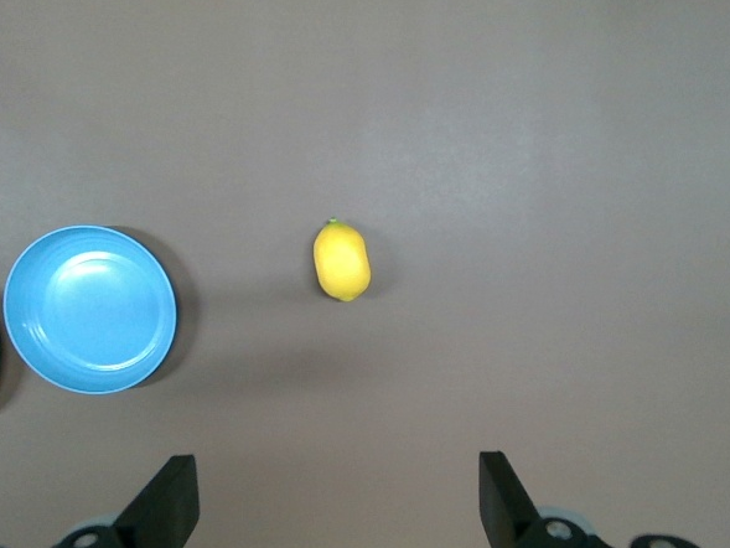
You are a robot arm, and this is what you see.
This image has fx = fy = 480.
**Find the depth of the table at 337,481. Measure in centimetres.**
59.3 cm

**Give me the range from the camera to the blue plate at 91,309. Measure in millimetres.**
568 mm

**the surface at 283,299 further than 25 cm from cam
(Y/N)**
Y

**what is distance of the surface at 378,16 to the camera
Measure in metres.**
0.543 m

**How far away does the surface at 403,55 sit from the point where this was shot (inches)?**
21.5 in

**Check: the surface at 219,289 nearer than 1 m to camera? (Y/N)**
Y

